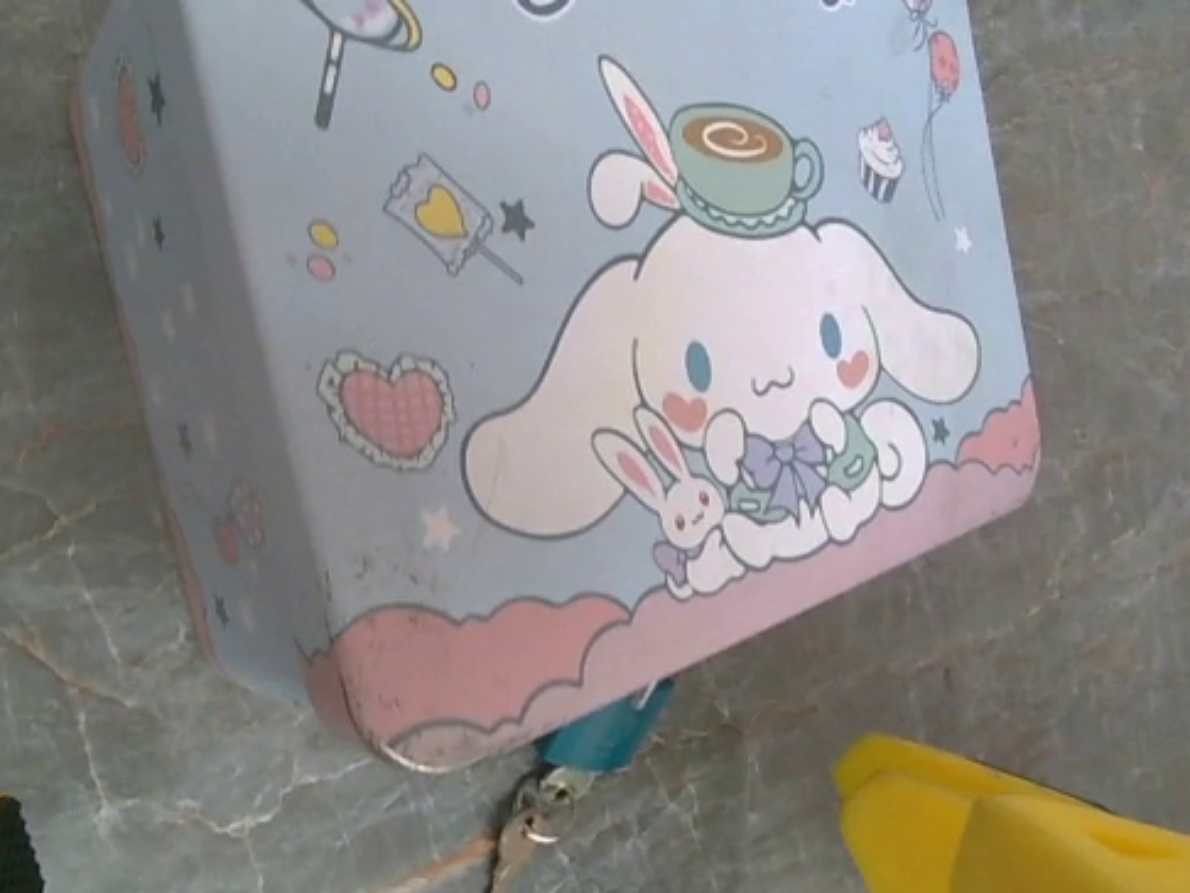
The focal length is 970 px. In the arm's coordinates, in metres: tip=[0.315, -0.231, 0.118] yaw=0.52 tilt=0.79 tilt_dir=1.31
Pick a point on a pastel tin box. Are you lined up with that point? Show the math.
Pastel tin box: pixel (558, 249)
Where the gripper would land, going straight down: (172, 707)
Offset right in the picture ≈ 0.035 m
Offset up in the picture ≈ 0.072 m
Picture right, in the arm's axes = (cos(yaw), sin(yaw)) = (cos(0.52), sin(0.52)) = (0.868, 0.497)
Picture up, in the arm's axes = (-sin(yaw), cos(yaw)) = (-0.497, 0.868)
Move = offset right × picture right + offset up × picture up = 0.035 × (0.868, 0.497) + 0.072 × (-0.497, 0.868) = (-0.005, 0.080) m
New position = tip + move = (0.315, -0.231) + (-0.005, 0.080) = (0.310, -0.151) m
Length of the move = √((-0.005)² + 0.080²) = 0.080 m
Lined up (within 0.02 m)? 0.080 ≥ 0.02, so no
